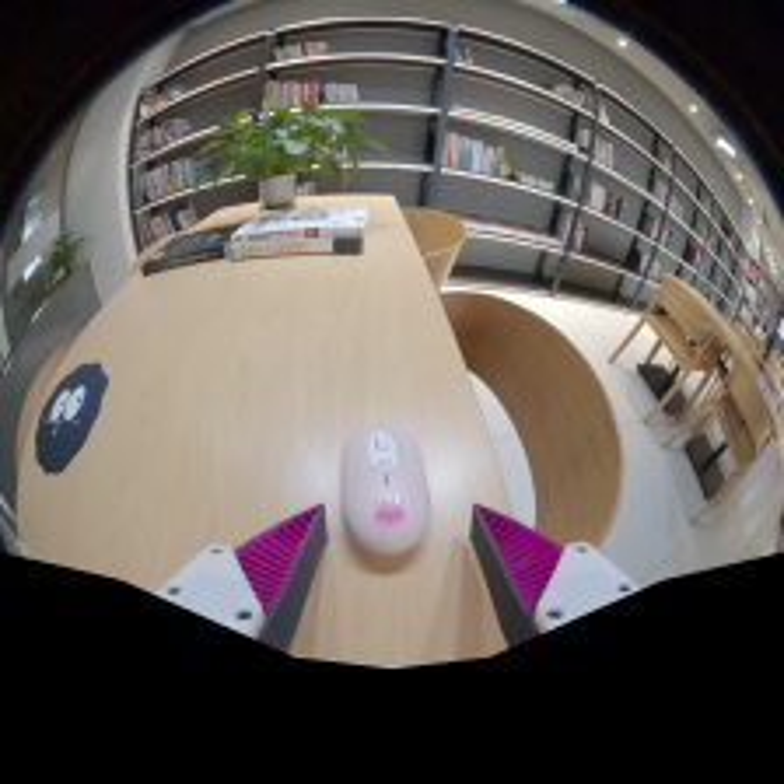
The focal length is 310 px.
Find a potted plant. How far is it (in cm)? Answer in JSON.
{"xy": [271, 148], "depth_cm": 46.3}
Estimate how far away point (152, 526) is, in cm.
17.0
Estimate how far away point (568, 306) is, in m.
2.14
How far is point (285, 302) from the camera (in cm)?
39.5
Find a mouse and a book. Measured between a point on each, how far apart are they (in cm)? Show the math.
Mouse: at (386, 488), depth ≈ 18.6 cm
Book: at (211, 243), depth ≈ 51.6 cm
Offset across the image ≈ 54.1 cm
Depth offset = 51.6 − 18.6 = 33.0 cm
Straight-line distance = √(offset across the image² + depth offset²) = √(54.1² + 33.0²) = 63.4 cm
